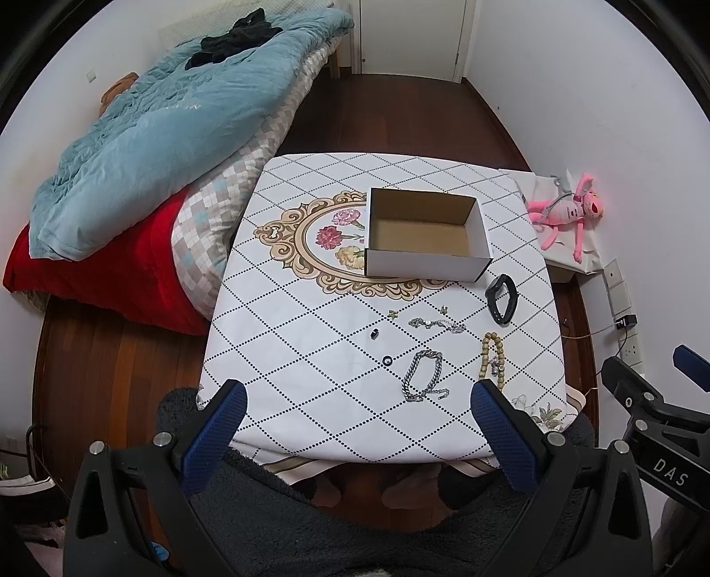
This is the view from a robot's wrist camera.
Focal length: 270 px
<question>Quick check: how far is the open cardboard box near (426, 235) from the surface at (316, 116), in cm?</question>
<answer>140.1</answer>
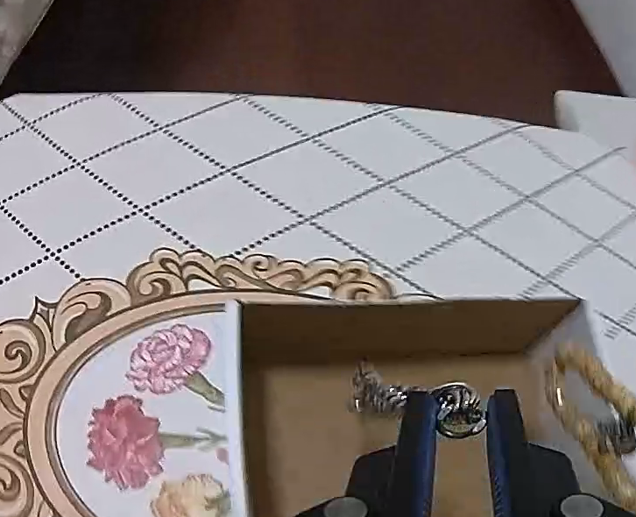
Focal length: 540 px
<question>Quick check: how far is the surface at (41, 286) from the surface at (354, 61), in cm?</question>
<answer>91.7</answer>
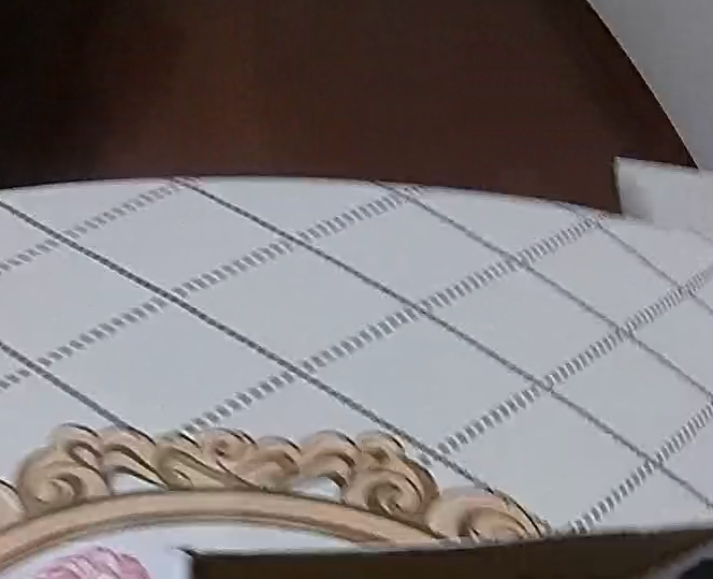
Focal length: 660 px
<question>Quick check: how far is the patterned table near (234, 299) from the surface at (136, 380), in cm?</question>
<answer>5.4</answer>
